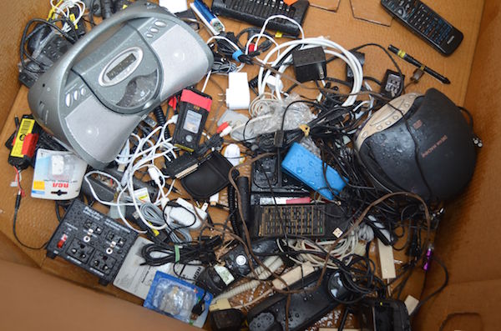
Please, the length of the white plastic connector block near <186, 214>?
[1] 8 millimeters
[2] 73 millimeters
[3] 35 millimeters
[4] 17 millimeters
2
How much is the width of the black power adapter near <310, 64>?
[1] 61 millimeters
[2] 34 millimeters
1
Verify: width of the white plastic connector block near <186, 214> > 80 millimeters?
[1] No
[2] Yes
1
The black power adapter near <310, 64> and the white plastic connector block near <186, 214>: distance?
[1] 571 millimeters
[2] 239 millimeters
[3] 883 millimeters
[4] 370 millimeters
4
